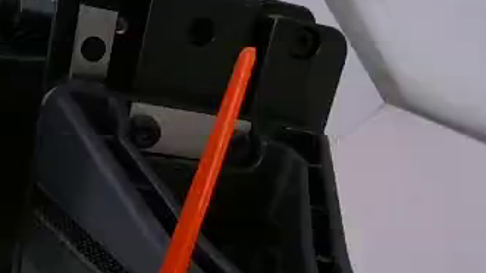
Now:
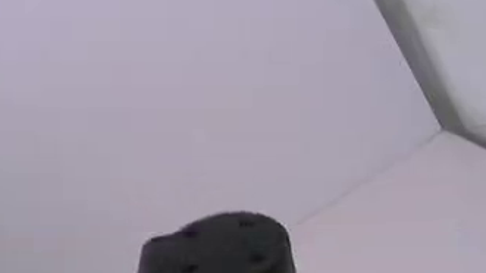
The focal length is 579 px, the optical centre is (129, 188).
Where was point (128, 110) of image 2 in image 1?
hidden
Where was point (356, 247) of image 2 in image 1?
hidden
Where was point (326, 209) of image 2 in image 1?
hidden
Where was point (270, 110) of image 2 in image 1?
hidden
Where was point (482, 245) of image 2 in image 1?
[429, 213]
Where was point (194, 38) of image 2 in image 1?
hidden
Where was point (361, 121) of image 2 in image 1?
hidden
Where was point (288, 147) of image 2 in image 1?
hidden
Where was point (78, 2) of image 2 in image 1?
out of view
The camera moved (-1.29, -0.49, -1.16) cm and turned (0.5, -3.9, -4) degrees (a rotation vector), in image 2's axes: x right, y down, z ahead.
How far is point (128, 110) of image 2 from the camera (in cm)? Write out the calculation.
In image 1: hidden, so can't triangulate
Estimated depth ~ 79.8 cm
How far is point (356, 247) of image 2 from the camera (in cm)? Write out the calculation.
In image 1: hidden, so can't triangulate
Estimated depth ~ 75.2 cm
